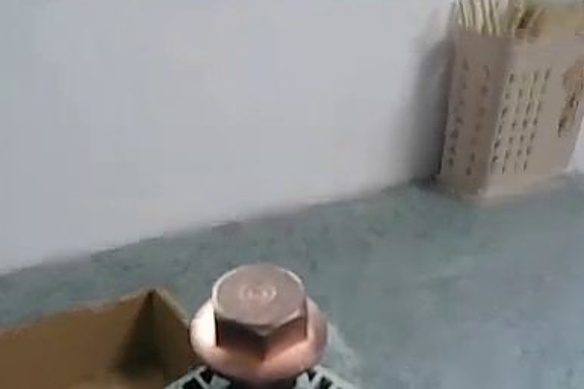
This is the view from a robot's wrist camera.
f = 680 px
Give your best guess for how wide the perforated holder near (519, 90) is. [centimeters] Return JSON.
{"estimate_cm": 14}
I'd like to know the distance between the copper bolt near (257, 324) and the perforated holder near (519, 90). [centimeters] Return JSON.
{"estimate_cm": 59}
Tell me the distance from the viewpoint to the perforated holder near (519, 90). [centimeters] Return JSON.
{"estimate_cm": 62}
